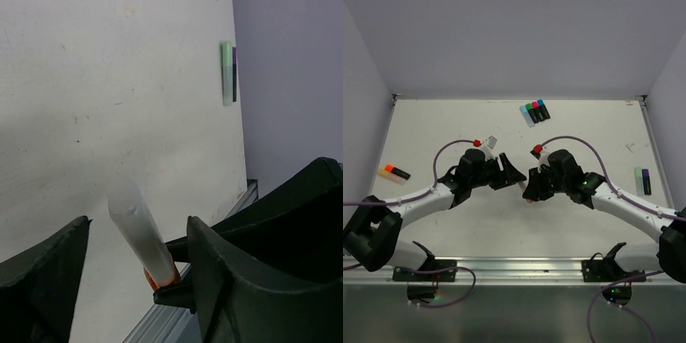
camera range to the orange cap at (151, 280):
174 mm
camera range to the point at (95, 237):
290 mm
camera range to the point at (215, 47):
518 mm
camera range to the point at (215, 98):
525 mm
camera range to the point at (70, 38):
253 mm
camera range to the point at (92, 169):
282 mm
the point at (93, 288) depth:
290 mm
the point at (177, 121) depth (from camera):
417 mm
